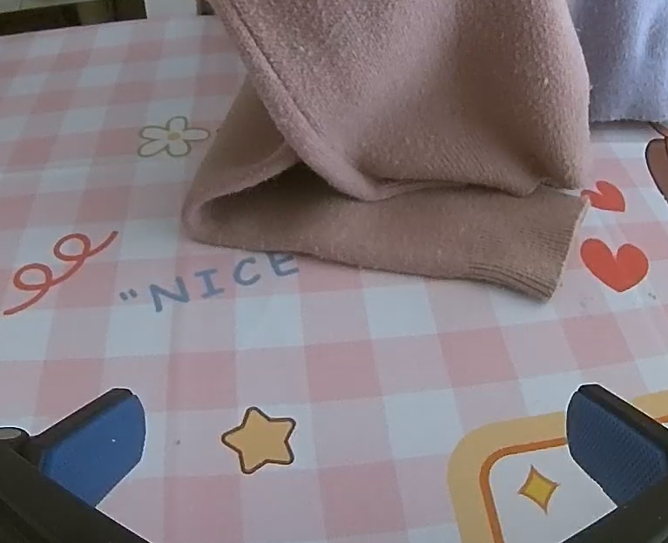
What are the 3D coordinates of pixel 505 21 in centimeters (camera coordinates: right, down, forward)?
(6.4, -9.3, 22.4)

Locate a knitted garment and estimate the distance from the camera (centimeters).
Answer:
[426, 2], 20.9 centimeters

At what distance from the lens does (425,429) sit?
22.2 centimetres

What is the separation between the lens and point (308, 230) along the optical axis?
0.277 metres

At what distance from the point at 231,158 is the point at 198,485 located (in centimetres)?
14.2

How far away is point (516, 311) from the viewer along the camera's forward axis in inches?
10.14

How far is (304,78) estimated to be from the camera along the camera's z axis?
0.690 feet

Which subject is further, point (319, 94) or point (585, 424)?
point (319, 94)

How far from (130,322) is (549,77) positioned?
0.639ft

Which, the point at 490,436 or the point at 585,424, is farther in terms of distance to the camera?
the point at 490,436

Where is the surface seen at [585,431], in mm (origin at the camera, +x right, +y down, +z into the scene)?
(52, 34, 127)

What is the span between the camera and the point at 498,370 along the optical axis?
238mm

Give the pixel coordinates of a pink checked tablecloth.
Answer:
(8,176)

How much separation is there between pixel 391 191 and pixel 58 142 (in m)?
0.188

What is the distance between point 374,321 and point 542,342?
0.221 ft

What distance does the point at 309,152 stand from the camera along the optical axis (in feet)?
0.786

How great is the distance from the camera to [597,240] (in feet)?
0.941

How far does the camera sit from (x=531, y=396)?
0.757 feet
